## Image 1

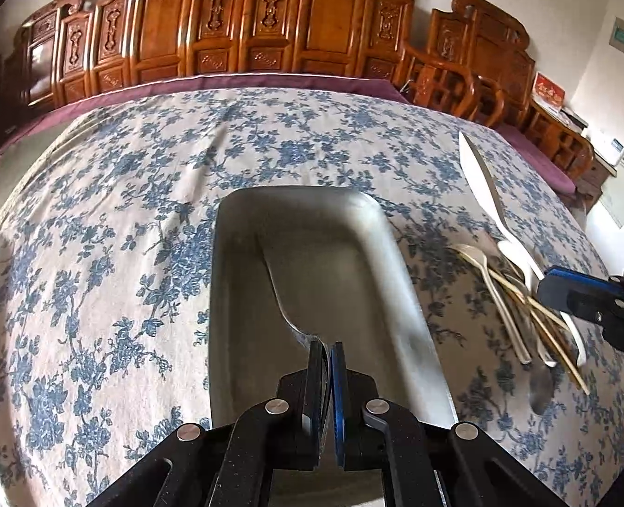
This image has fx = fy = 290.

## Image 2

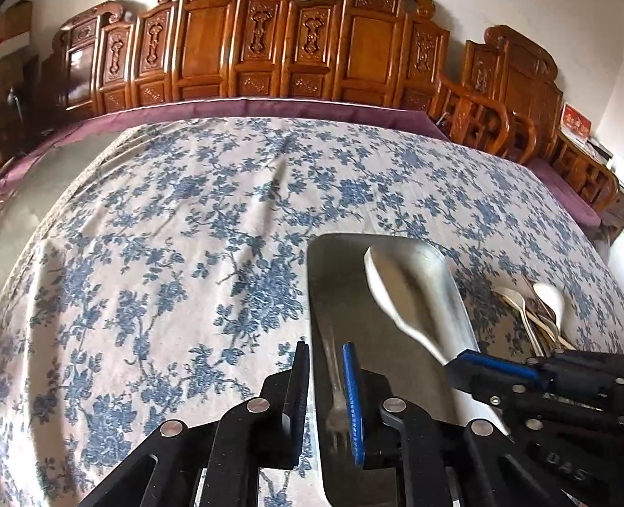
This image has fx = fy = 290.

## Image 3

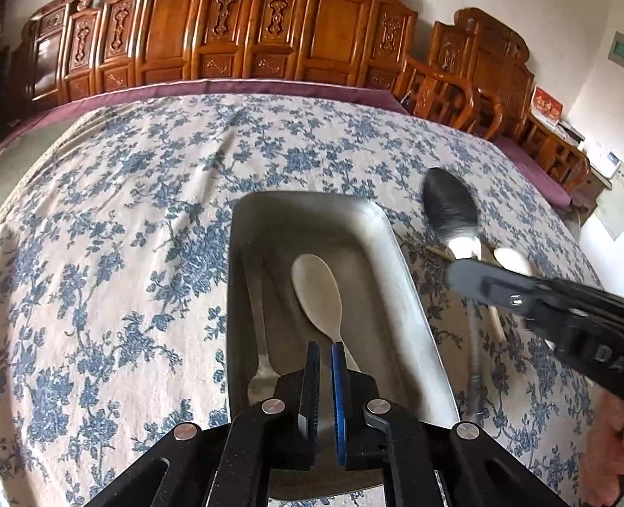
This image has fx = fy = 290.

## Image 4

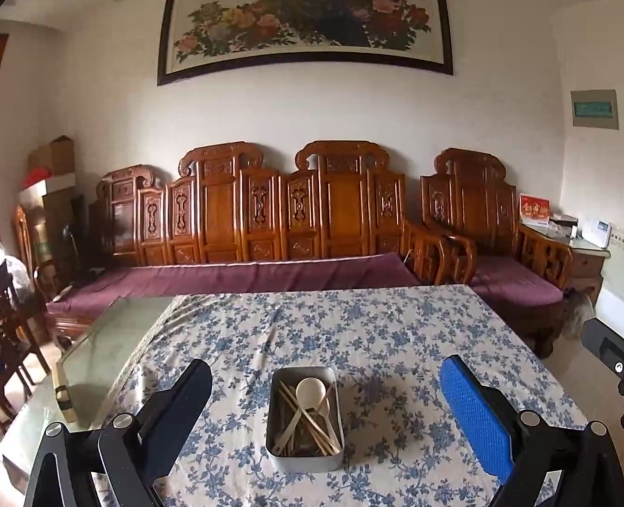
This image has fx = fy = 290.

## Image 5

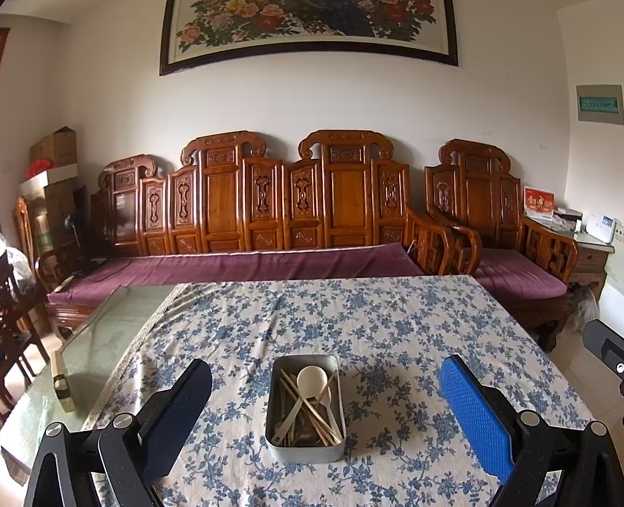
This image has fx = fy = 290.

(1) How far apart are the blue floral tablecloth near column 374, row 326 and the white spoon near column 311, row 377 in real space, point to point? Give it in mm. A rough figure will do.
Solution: My estimate is 262 millimetres.
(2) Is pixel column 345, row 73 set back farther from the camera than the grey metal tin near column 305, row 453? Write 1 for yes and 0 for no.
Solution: 1
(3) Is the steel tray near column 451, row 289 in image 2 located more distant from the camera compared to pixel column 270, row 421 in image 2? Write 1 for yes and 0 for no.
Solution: 1
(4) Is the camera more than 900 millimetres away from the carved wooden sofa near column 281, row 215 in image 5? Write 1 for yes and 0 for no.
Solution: 1
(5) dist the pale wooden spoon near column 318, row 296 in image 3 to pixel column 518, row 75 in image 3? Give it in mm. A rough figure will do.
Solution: Straight line: 1746 millimetres.
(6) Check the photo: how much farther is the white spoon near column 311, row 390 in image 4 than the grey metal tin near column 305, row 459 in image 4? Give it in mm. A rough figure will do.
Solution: Depth difference is 158 millimetres.
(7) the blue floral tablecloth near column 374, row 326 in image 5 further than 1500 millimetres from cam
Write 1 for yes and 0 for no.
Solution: 0
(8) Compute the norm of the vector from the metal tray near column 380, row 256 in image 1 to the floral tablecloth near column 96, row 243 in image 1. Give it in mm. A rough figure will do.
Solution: Looks like 272 millimetres.
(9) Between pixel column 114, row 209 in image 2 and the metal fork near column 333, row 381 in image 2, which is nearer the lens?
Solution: The metal fork near column 333, row 381 in image 2, by the look of it.
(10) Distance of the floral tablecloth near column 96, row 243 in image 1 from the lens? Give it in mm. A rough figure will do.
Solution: I'd say 227 millimetres.
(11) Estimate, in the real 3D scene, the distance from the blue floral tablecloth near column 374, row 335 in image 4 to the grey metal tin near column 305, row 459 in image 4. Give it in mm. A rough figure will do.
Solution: 419 millimetres or so.
